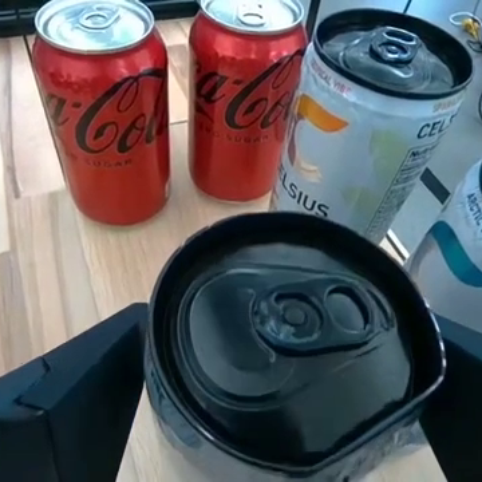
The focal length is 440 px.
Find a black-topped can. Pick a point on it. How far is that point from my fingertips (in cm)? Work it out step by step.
Where the fingertips would meet: pixel (275, 317), depth ~ 10.9 cm
Black-topped can: pixel (295, 360), depth ~ 8.3 cm
Forward = object depth - fingertip depth = 8.3 - 10.9 = -2.6 cm
Right of the fingertips ~ 0.1 cm
Down from the fingertips ~ 0.4 cm
Distance = sqrt(forward**2 + right**2 + down**2) = sqrt((-2.6)**2 + 0.1**2 + 0.4**2) = 2.6 cm
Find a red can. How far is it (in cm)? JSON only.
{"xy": [247, 34], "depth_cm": 21.3}
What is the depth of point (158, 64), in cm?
21.1
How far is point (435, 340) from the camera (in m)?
0.085
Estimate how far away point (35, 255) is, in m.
0.320
